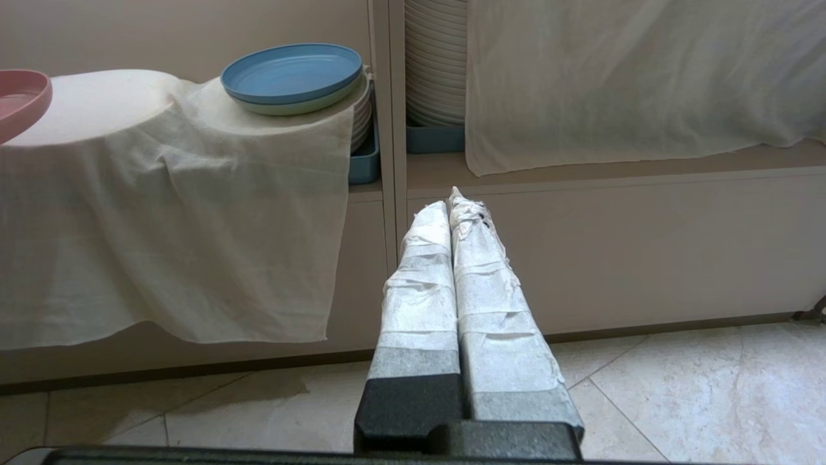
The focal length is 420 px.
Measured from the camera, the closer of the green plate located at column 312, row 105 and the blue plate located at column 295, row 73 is the green plate.
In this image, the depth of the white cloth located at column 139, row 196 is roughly 50.2 cm.
